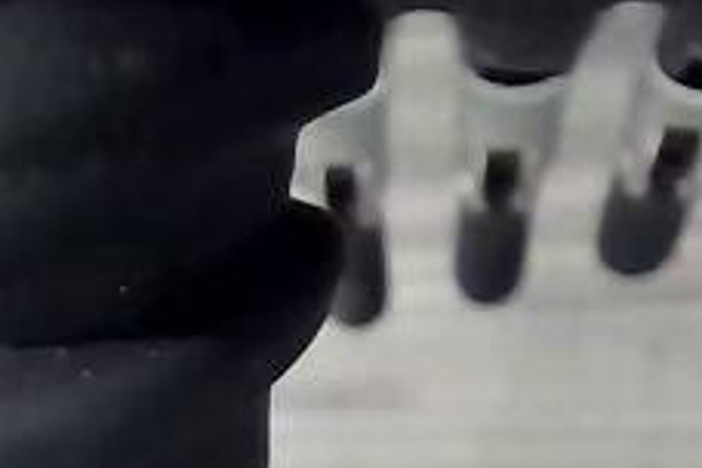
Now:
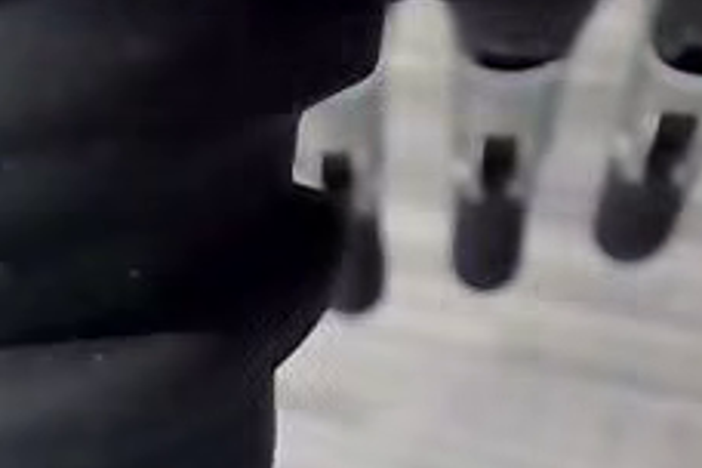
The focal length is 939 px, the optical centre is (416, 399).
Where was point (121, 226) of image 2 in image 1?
on the gripper
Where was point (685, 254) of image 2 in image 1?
hidden
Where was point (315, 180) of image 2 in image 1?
on the gripper
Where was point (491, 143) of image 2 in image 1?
on the gripper
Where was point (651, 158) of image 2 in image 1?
on the gripper
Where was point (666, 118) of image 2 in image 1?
on the gripper
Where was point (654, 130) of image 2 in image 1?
on the gripper
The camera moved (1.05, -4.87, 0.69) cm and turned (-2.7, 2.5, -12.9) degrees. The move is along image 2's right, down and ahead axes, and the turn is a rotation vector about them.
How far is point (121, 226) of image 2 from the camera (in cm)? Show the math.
In image 1: it moves with the camera, so can't triangulate
Depth by eye ≈ 5.4 cm
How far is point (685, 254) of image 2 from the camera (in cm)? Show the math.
In image 1: hidden, so can't triangulate
Depth by eye ≈ 62.9 cm
